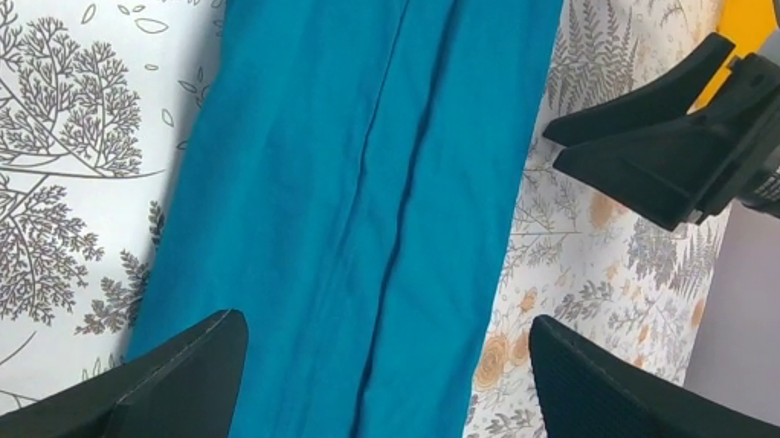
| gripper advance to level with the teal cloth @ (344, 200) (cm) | 11.8 |
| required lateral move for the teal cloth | left |
